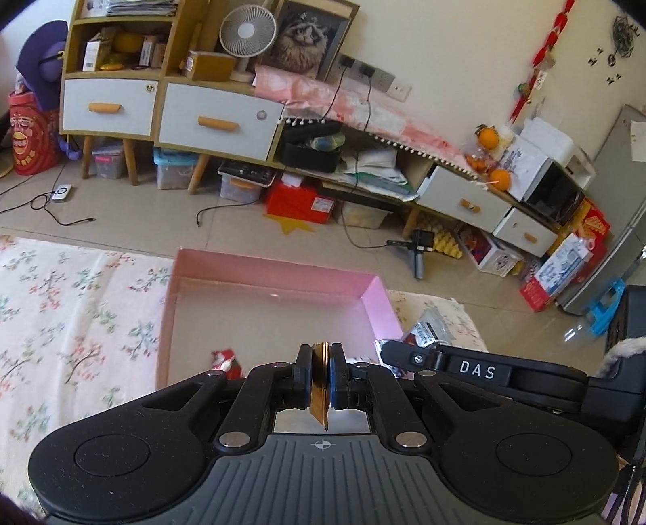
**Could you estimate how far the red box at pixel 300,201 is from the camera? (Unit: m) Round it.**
Around 1.03 m.

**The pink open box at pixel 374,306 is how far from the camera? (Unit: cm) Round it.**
Approximately 38 cm.

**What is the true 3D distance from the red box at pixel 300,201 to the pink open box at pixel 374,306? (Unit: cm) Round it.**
It's about 73 cm.

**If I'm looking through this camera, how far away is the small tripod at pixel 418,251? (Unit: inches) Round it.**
Approximately 42 in.

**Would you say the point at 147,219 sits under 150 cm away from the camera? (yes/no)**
yes

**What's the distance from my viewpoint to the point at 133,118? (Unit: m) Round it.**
The point at 133,118 sits about 0.69 m away.

